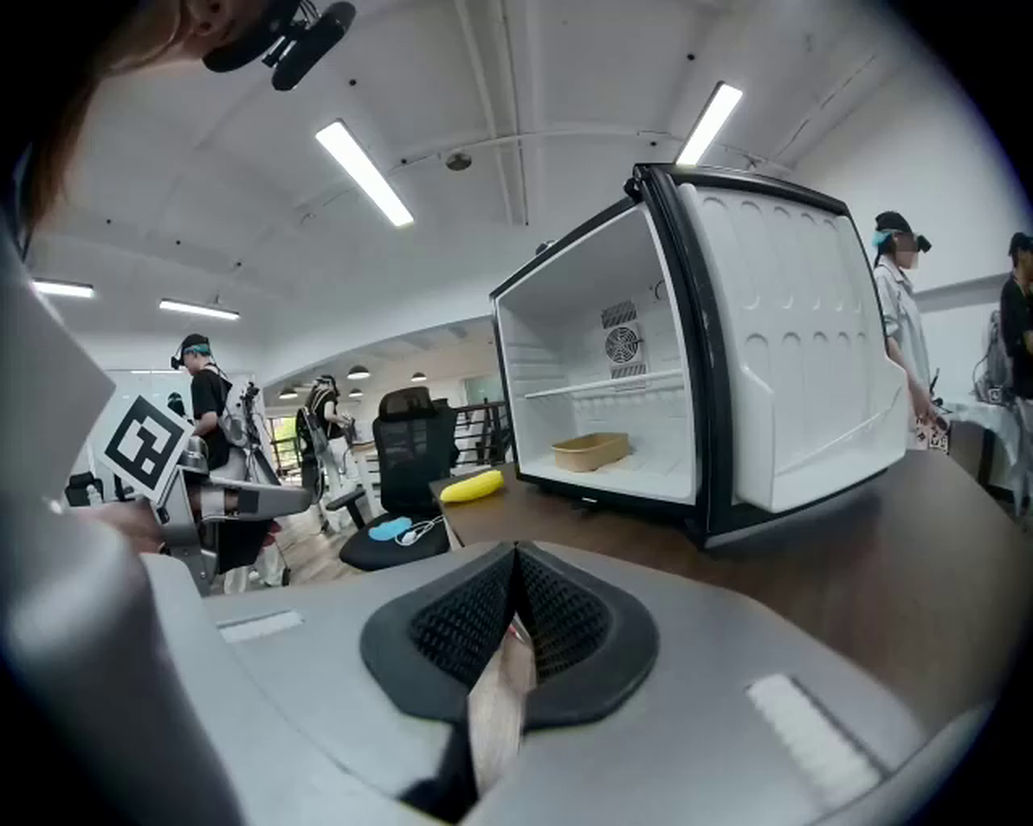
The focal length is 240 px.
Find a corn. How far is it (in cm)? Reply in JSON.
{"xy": [470, 488], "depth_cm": 56.8}
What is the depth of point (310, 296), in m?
2.709
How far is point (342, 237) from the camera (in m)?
2.469
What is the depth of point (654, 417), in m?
0.506
